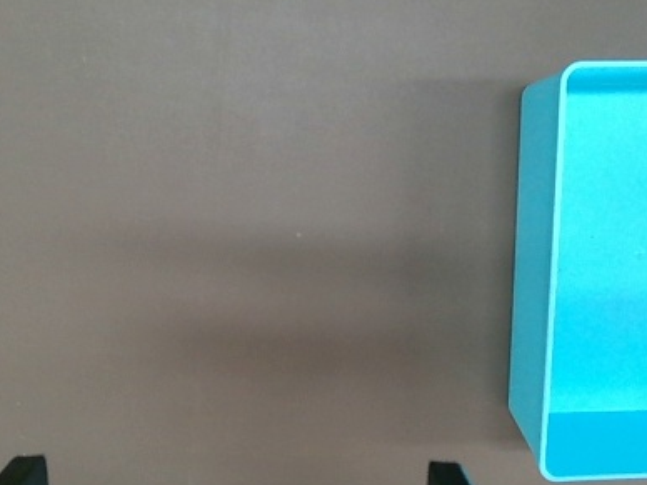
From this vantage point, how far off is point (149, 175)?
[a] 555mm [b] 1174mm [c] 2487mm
a
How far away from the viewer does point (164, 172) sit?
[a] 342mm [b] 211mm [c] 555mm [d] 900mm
c
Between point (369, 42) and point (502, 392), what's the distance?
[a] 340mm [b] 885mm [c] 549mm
a
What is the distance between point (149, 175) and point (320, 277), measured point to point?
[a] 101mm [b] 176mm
b
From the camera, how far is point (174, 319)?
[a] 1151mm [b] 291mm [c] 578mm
c
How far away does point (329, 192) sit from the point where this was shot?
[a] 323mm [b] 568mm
b
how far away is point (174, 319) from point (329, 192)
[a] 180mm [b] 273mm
a
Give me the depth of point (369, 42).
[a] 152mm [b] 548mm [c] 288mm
b
